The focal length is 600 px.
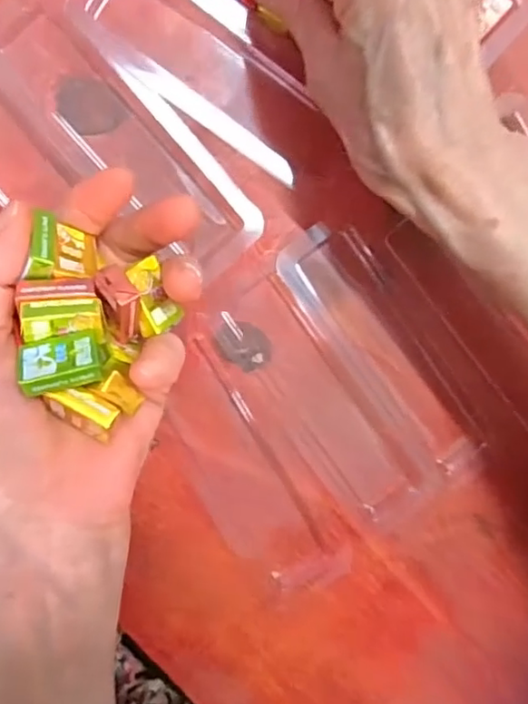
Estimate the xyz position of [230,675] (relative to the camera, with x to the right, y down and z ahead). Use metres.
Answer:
(-0.017, 0.155, 0.294)

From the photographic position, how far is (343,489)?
290mm

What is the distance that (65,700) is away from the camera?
0.775 feet

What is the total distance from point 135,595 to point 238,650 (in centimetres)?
5.7

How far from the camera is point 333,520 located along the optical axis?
0.952ft

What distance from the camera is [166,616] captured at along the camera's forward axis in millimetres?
287

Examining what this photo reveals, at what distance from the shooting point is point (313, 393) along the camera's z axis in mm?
284

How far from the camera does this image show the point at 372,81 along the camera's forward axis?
8.02 inches

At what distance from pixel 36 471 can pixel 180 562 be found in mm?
125

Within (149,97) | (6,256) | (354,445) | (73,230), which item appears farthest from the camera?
(354,445)

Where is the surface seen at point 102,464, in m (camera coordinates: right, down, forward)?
(-0.054, 0.037, 0.198)

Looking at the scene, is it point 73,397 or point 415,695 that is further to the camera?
point 415,695

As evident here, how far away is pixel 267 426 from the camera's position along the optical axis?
28.1cm

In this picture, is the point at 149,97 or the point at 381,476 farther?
the point at 381,476

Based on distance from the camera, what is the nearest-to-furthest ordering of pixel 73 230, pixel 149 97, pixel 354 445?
pixel 73 230 → pixel 149 97 → pixel 354 445

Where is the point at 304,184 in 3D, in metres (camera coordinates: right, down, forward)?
(0.017, -0.075, 0.269)

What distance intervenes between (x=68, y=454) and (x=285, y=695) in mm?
186

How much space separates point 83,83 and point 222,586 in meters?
0.239

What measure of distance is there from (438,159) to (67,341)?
0.140m

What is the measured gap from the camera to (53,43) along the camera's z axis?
9.51 inches

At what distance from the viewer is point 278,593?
11.60 inches

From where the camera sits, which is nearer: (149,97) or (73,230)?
(73,230)

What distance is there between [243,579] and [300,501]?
4.8 centimetres
